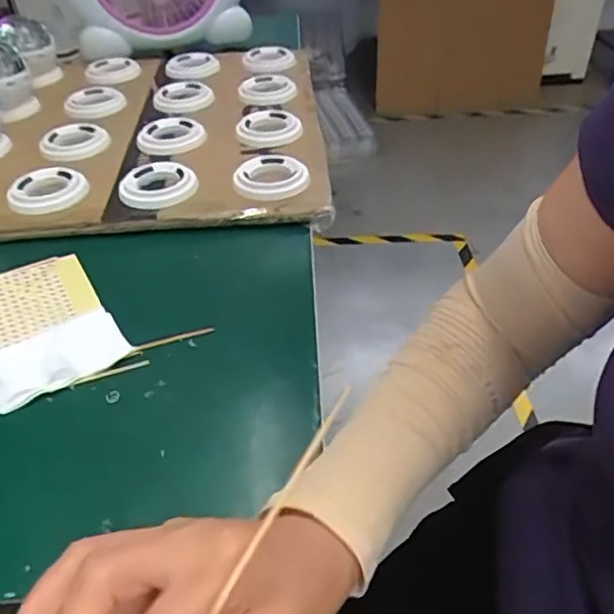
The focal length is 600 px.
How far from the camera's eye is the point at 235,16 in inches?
39.80

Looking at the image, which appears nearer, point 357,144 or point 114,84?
point 114,84

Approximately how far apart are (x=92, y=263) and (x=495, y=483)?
384 mm

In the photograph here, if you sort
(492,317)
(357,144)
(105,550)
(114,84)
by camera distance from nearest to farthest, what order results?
1. (105,550)
2. (492,317)
3. (114,84)
4. (357,144)

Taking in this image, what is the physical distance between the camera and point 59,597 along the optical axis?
217 mm

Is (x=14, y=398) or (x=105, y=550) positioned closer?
(x=105, y=550)

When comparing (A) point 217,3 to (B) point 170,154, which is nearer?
(B) point 170,154

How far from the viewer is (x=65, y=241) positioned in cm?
55.8

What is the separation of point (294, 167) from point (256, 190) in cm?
5.1

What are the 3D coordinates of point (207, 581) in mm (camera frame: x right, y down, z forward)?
(-34, 95, 208)

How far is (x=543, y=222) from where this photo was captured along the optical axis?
32.2 cm

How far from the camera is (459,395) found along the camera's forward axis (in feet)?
1.13

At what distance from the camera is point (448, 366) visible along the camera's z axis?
0.35 m

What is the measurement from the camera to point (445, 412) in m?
0.34

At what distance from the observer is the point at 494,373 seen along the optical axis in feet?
1.16

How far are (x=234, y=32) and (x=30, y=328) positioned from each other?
2.579 feet

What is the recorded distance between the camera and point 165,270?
1.834 feet

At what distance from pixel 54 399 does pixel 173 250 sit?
0.20 m

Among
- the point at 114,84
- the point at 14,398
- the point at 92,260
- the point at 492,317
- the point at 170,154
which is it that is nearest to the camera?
the point at 492,317

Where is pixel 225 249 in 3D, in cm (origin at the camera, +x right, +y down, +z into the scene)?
(-7.7, -5.5, 57.1)

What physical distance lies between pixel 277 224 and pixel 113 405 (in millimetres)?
230

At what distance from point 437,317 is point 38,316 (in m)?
0.30

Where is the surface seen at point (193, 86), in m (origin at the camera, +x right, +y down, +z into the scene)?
(-0.154, -0.299, 0.818)
